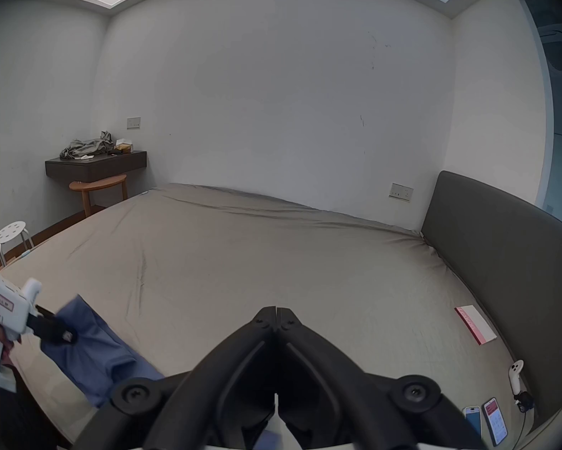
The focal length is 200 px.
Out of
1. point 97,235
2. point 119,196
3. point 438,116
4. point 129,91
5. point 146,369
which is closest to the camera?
point 146,369

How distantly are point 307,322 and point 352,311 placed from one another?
0.158 m

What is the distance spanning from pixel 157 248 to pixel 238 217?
467mm

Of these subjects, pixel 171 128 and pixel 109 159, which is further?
pixel 171 128

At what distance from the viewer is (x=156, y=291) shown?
0.494m

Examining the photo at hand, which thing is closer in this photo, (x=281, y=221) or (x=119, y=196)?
(x=281, y=221)

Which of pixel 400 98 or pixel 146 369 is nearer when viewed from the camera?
pixel 146 369

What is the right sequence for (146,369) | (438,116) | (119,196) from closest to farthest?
(146,369) < (438,116) < (119,196)

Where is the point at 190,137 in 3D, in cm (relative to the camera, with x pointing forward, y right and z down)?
(132.5, -67.1, -65.4)

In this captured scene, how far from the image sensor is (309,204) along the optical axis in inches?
55.35

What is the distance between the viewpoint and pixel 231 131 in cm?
127.7

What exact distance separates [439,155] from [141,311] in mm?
1802

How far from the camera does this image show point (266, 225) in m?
1.025

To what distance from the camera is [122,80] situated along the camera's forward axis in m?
1.156

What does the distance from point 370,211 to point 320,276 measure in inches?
34.22

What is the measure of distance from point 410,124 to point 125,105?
231.2cm

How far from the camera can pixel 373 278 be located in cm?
73.4

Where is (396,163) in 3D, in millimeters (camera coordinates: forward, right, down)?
(1206, 790, -417)

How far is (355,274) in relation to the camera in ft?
2.448

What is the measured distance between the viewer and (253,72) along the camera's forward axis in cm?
109.9

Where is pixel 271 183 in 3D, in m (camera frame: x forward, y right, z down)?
(1.385, -0.068, -0.288)

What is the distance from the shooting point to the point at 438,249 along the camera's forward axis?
1.046 metres

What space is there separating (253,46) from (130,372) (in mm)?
1678
